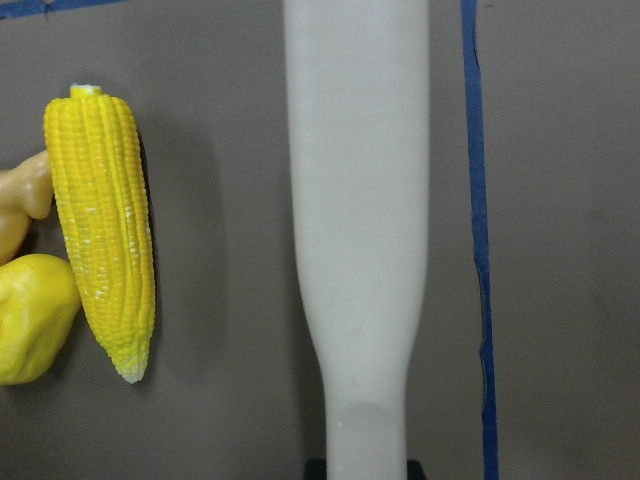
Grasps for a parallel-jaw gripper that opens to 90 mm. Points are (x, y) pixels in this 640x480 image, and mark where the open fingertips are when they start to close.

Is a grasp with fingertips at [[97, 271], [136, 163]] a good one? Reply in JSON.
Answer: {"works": false, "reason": "too_narrow"}

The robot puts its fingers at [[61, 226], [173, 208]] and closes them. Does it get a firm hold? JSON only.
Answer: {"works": true}

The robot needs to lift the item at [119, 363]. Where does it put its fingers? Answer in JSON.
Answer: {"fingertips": [[72, 283], [183, 246]]}

